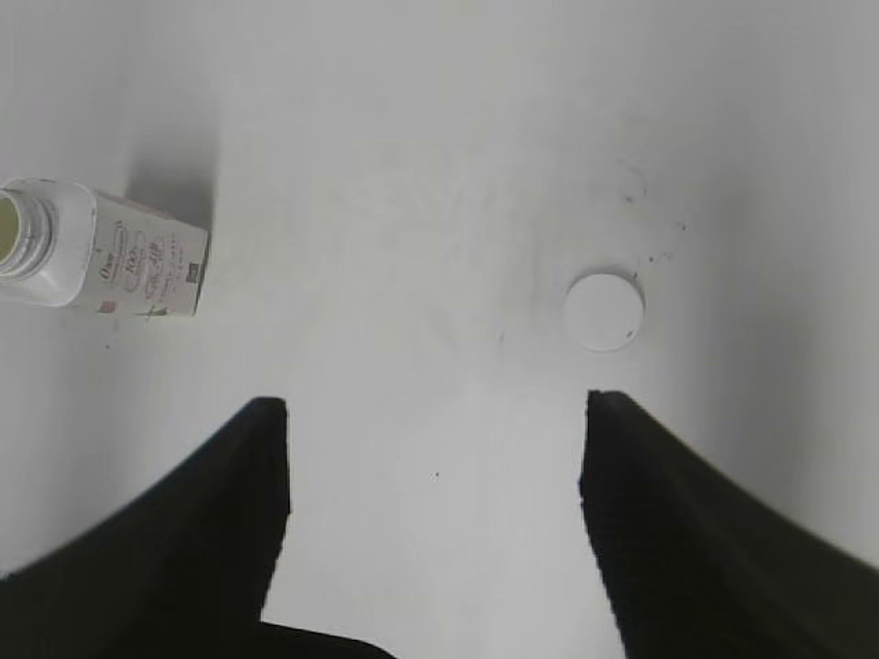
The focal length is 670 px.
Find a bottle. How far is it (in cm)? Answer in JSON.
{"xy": [84, 247], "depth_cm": 30.4}
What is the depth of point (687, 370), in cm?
32.9
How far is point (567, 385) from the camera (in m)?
0.342
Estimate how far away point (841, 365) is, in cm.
31.3
